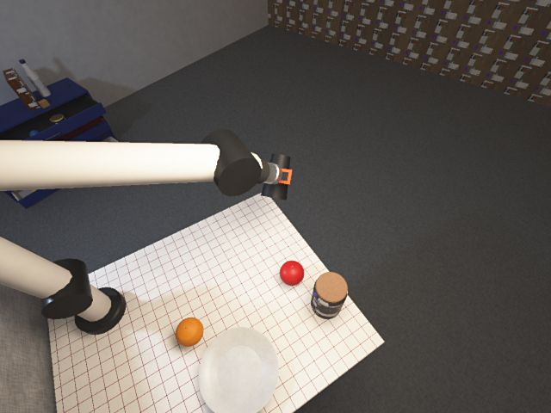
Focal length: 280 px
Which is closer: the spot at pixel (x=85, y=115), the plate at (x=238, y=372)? The plate at (x=238, y=372).
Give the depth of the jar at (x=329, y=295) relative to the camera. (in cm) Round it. ~64 cm.
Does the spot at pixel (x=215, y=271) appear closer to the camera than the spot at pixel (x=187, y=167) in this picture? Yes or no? No.
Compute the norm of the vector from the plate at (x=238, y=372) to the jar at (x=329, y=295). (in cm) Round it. ~28 cm.
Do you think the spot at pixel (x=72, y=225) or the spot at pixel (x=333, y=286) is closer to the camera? The spot at pixel (x=333, y=286).
